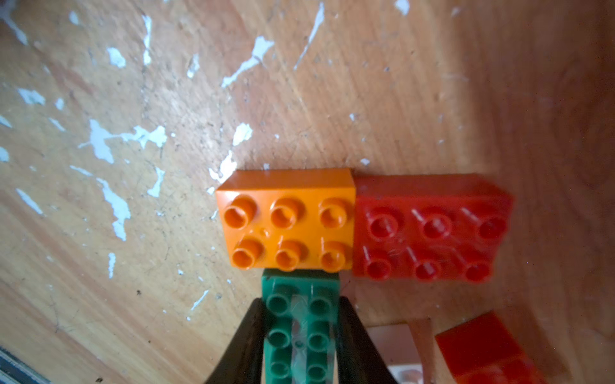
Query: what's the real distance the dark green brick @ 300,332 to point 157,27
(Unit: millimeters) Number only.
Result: 116
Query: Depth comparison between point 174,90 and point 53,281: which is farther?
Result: point 53,281
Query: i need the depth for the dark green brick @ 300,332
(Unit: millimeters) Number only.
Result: 84
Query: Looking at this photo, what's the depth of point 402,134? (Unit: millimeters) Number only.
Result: 80
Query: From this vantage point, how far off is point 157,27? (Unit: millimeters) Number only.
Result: 75
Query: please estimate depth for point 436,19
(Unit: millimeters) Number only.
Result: 67
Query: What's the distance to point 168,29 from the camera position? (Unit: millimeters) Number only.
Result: 75
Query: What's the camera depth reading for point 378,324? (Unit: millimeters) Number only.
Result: 116
